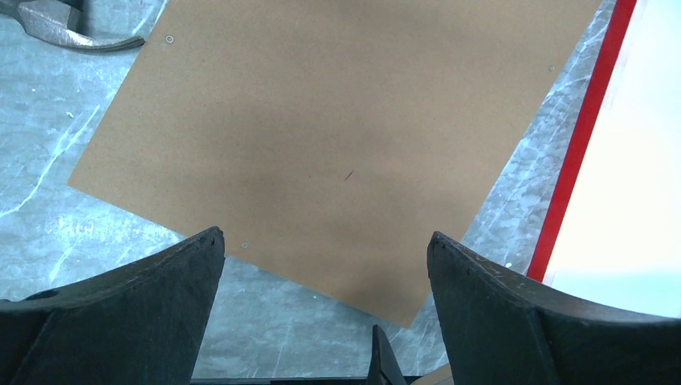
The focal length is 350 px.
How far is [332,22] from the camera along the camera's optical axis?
0.258 m

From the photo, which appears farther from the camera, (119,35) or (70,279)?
(70,279)

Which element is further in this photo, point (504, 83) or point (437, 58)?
point (504, 83)

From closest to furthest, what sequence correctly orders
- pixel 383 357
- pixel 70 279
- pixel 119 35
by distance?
pixel 119 35
pixel 70 279
pixel 383 357

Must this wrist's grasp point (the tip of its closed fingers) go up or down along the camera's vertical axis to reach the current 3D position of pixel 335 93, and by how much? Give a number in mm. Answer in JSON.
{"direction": "up", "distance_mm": 97}

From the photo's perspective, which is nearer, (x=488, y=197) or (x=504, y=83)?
(x=504, y=83)

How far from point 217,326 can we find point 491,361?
0.813 feet

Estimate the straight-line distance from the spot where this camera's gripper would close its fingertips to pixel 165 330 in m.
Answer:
0.070

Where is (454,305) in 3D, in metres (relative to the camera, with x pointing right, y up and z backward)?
(0.038, -0.036, -0.113)

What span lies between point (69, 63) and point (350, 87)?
7.36 inches

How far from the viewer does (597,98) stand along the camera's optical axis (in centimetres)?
35.3

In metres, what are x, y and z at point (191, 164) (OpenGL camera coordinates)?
(-0.106, 0.022, -0.249)

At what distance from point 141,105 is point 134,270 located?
0.579 ft

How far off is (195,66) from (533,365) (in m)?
0.248

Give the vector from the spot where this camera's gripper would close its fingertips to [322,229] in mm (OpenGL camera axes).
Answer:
(-8, -12, -143)

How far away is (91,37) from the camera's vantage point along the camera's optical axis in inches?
8.37

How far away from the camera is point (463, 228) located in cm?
33.9

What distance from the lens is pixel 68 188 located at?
228 mm

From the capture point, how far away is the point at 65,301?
6.9 cm

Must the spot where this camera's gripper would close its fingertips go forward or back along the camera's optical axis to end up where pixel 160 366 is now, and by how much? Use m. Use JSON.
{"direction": "back", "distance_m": 0.053}

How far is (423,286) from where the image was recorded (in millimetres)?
339

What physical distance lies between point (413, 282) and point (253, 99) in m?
0.220

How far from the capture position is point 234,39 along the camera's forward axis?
0.240 metres

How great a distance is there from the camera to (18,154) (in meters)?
0.215

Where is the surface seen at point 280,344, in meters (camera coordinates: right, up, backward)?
(-0.052, -0.132, -0.304)

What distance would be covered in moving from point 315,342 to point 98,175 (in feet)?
0.722

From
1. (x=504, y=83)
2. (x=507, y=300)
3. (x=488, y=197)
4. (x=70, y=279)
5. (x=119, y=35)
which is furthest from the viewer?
(x=488, y=197)
